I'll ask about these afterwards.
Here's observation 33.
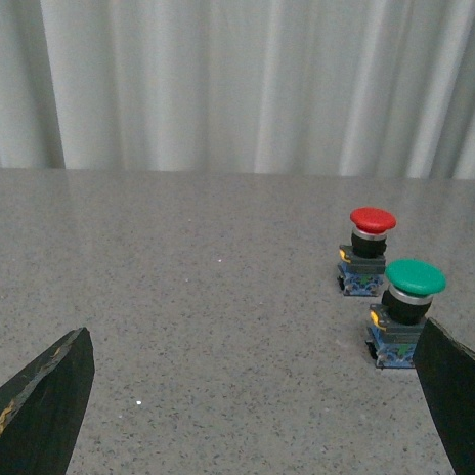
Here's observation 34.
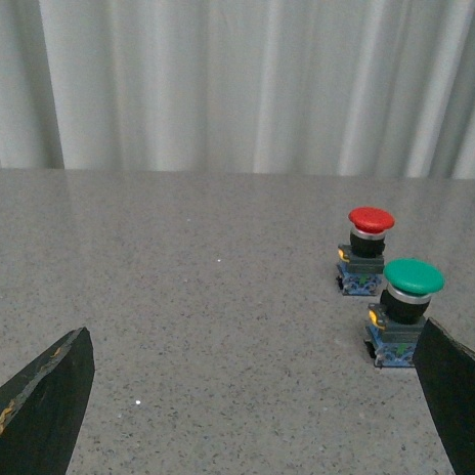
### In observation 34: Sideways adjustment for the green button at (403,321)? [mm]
Right 124 millimetres

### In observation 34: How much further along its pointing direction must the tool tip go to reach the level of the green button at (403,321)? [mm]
Approximately 140 millimetres

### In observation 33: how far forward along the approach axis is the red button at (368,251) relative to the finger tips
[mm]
Approximately 232 millimetres

